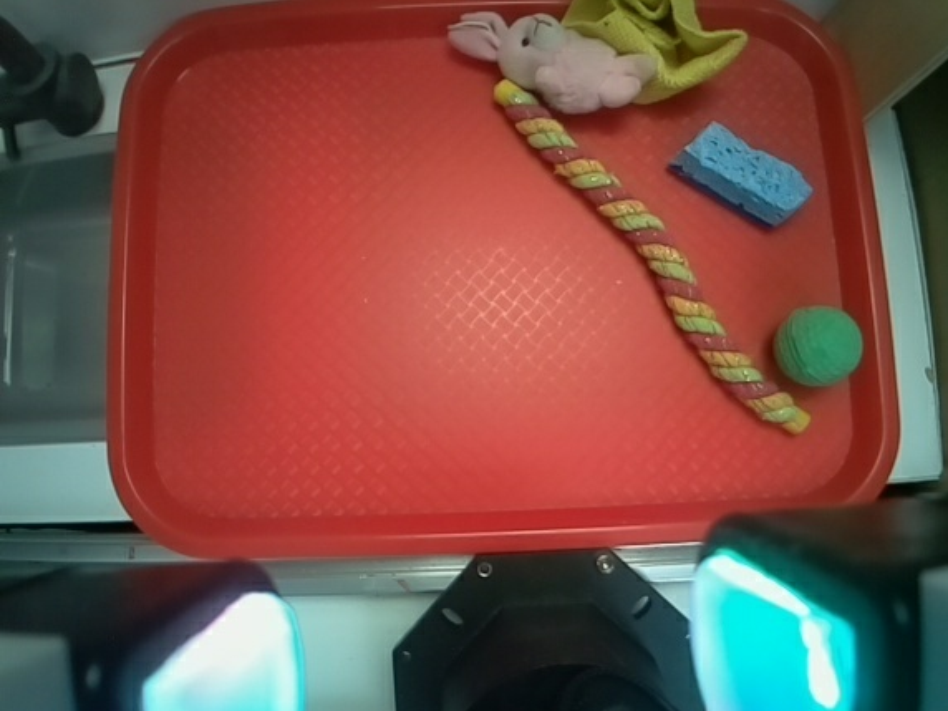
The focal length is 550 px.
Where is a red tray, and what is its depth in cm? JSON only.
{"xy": [332, 330], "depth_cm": 29.0}
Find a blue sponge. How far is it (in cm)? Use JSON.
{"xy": [741, 171], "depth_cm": 28.6}
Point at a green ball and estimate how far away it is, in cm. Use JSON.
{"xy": [817, 347], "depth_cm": 26.1}
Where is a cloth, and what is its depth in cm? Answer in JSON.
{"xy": [655, 33], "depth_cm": 28.1}
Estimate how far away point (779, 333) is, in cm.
27.7
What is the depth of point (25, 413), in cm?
29.5
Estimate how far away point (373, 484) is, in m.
0.284
